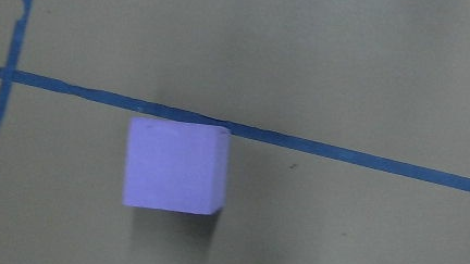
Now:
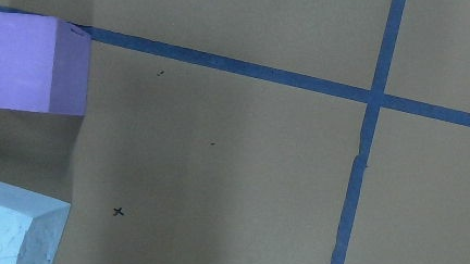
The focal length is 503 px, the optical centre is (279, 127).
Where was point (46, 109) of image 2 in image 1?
[207, 210]
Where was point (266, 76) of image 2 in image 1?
[395, 170]
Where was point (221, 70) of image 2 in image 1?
[352, 163]
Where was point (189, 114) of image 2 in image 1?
[322, 205]
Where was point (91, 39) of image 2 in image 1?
[231, 134]
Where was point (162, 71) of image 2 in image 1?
[296, 164]
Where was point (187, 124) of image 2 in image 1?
[319, 215]
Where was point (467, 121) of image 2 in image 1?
out of view
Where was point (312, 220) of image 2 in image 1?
out of view
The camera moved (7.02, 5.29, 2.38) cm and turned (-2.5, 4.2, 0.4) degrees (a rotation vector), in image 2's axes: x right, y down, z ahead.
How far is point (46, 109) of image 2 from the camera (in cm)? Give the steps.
Same point in image 1: (207, 210)
Lens distortion: small
Corrected for the turn = (207, 210) rotated by (2.5, -4.2, -0.4) degrees = (170, 189)
Shift in x = 170 - 46 = 124 px
Pixels from centre = 170 - 279 = -109 px
Depth = (focal length · move right - pixels from centre · move ahead) / shift = (503 · 7.02 - (-109) · 2.38) / 124 = (3531.06 - (-259.42)) / 124 = 3790.48 / 124 = 30.6 cm
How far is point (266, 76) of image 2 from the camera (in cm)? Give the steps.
Same point in image 1: (395, 170)
Lens distortion: small
Corrected for the turn = (395, 170) rotated by (2.5, -4.2, -0.4) degrees = (357, 147)
Shift in x = 357 - 266 = 91 px
Pixels from centre = 357 - 279 = 78 px
Depth = (focal length · move right - pixels from centre · move ahead) / shift = (503 · 7.02 - 78 · 2.38) / 91 = (3531.06 - 185.64) / 91 = 3345.42 / 91 = 36.8 cm
